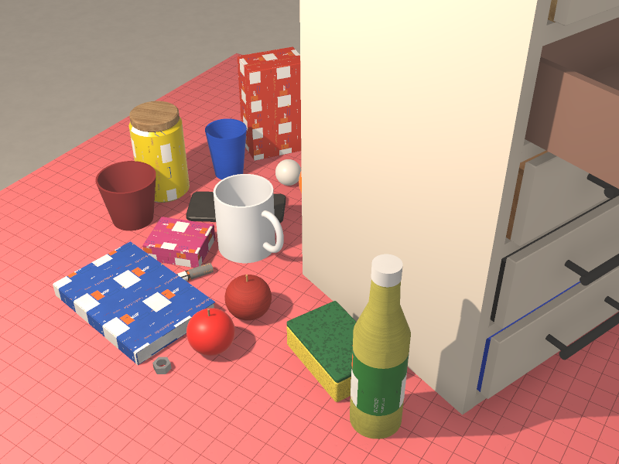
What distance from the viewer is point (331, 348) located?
92.6cm

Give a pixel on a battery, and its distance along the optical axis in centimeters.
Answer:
(196, 272), 108.2 centimeters

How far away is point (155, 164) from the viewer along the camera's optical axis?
118.6 centimetres

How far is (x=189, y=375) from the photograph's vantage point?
94.6cm

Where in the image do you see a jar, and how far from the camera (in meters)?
[161,147], 1.170 meters

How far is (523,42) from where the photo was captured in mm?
624

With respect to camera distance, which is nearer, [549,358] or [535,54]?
[535,54]

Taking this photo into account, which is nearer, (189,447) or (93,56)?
(189,447)

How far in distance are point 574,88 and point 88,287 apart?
684mm

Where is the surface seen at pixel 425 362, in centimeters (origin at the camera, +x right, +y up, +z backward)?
(13.8, -15.5, -91.9)

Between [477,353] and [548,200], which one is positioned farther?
[477,353]

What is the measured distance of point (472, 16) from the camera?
0.659 m

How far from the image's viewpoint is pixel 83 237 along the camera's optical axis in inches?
45.90

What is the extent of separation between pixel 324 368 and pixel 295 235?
0.307 m

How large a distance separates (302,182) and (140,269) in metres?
0.264

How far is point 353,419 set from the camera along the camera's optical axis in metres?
0.873

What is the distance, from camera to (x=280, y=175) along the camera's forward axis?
1.251m

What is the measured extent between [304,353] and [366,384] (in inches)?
5.48

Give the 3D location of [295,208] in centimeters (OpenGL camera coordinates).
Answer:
(-2.3, 3.7, -122.3)
